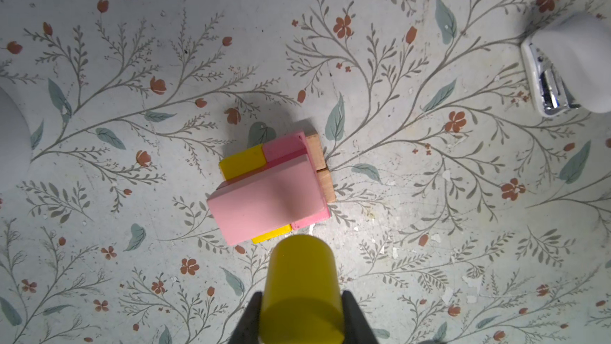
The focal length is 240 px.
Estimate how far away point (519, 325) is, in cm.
22.8
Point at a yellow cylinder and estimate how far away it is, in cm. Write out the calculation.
Location: (301, 329)
Edges: (262, 297), (340, 297)
Size in the image = 340 - 262 = 78 px
True size ≈ 2.7 cm
Distance from the camera = focal length * true size / size in the image = 240 * 2.7 / 78 = 8.3 cm
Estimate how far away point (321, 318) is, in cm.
7.6
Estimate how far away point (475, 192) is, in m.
0.19
